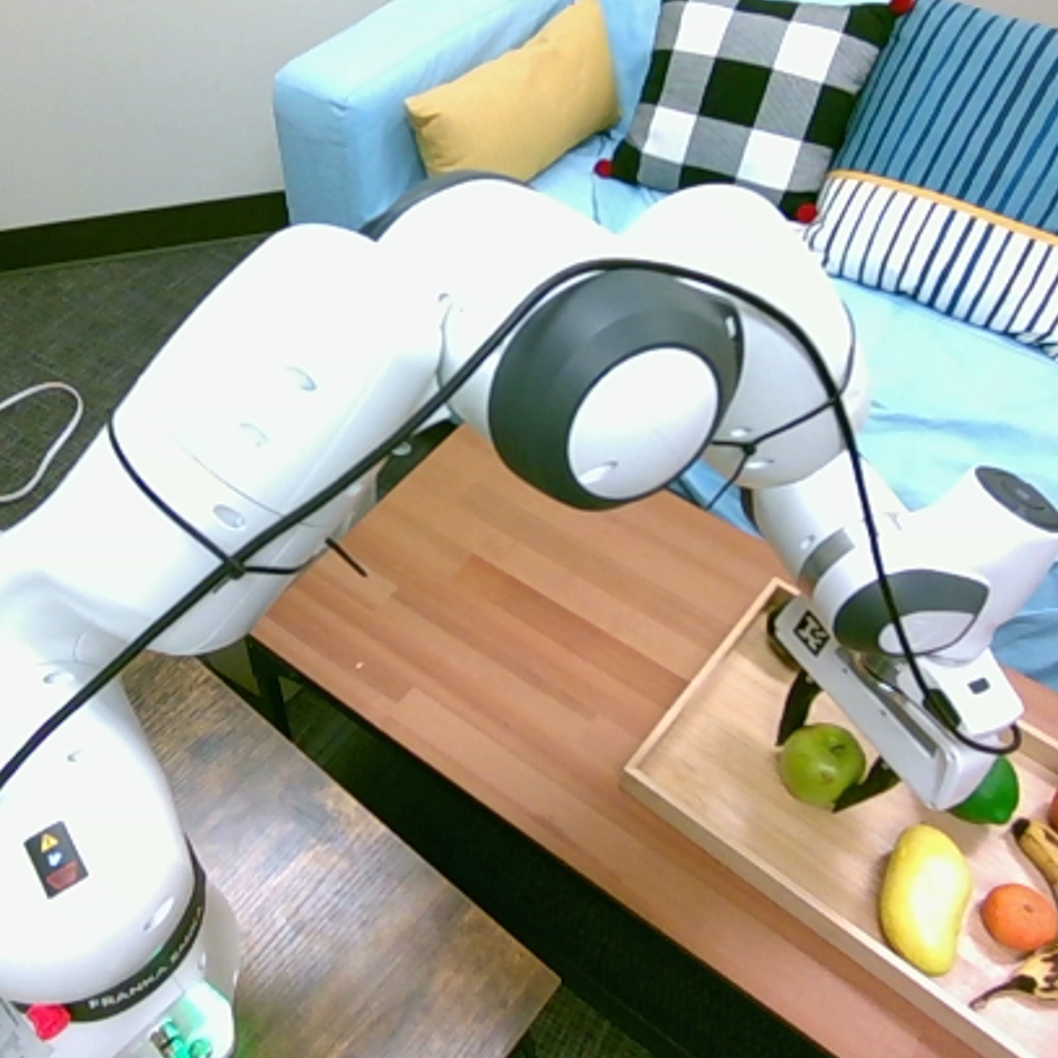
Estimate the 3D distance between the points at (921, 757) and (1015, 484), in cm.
23.3
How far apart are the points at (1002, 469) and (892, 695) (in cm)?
20.7
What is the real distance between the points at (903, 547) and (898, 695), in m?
0.189
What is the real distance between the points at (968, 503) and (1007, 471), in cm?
5.2
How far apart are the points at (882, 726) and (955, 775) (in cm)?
7.1
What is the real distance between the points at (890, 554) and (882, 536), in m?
0.016
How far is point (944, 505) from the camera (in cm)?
70.8
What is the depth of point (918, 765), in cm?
80.4
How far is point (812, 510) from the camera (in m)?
0.738
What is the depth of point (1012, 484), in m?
0.710
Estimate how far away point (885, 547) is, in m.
0.694
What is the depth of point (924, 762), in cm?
79.9
